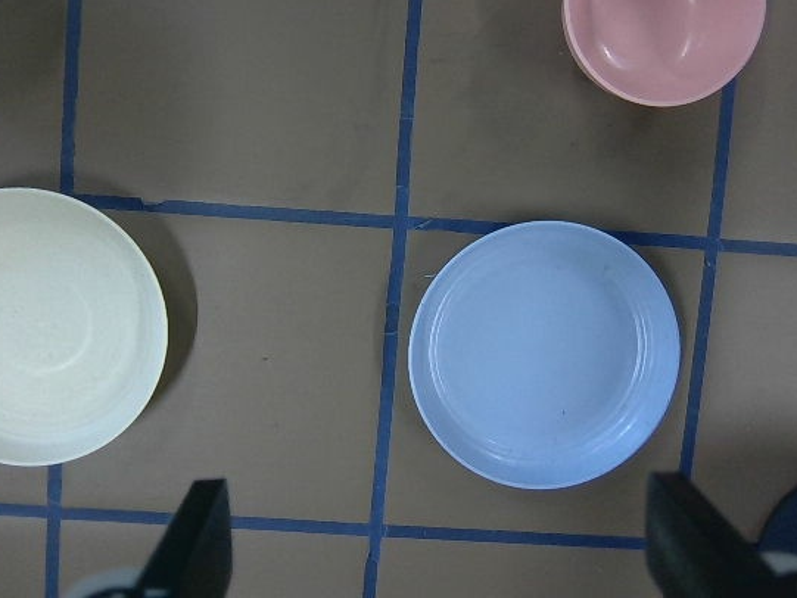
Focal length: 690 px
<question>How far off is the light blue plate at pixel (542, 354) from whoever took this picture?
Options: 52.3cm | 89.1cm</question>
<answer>52.3cm</answer>
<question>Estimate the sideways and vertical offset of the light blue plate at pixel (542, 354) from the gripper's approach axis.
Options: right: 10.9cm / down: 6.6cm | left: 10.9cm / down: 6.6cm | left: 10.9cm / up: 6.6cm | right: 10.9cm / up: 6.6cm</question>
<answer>right: 10.9cm / down: 6.6cm</answer>
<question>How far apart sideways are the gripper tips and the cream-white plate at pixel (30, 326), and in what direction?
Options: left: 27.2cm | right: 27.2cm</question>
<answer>left: 27.2cm</answer>
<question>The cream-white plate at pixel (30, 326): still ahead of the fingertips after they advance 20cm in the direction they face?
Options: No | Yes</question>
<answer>Yes</answer>
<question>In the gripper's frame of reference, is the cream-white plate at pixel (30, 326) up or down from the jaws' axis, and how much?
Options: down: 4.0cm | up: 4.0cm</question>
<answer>down: 4.0cm</answer>
